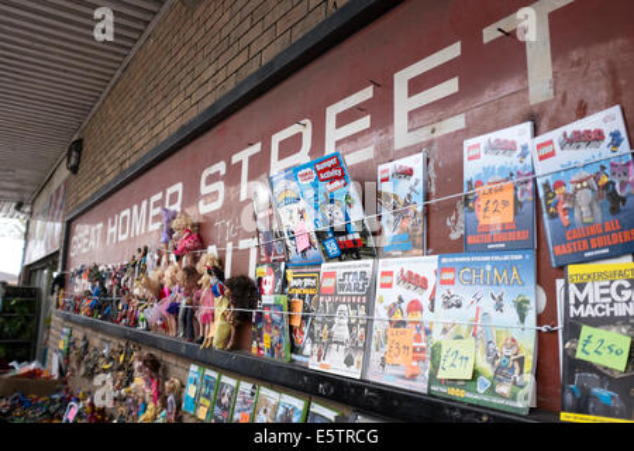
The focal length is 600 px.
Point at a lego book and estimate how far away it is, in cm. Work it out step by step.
Position in the image: (485, 330)
Edge pixels: (483, 406), (486, 252)
Apparent span = √((486 - 483)² + (406 - 252)²) = 154 px
Actual span ≈ 28.7 cm
Depth = focal length × actual span / apparent span = 600 × 28.7 / 154 = 111.8 cm
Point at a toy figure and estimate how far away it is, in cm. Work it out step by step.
Position in the image: (233, 309)
Edge pixels: (217, 348), (247, 276)
Apparent span = √((247 - 217)² + (348 - 276)²) = 78 px
Actual span ≈ 23.9 cm
Depth = focal length × actual span / apparent span = 600 × 23.9 / 78 = 183.8 cm
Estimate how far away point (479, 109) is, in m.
1.22
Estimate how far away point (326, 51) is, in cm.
168.7
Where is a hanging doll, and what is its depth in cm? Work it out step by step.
Position in the image: (209, 295)
Edge pixels: (204, 347), (212, 255)
Apparent span = √((212 - 204)² + (347 - 255)²) = 92 px
Actual span ≈ 31.0 cm
Depth = focal length × actual span / apparent span = 600 × 31.0 / 92 = 202.2 cm
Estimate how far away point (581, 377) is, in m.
0.99
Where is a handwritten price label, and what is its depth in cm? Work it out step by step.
Position in the image: (603, 348)
Edge pixels: (579, 340), (629, 355)
Apparent span = √((629 - 579)² + (355 - 340)²) = 52 px
Actual span ≈ 8.3 cm
Depth = focal length × actual span / apparent span = 600 × 8.3 / 52 = 95.8 cm
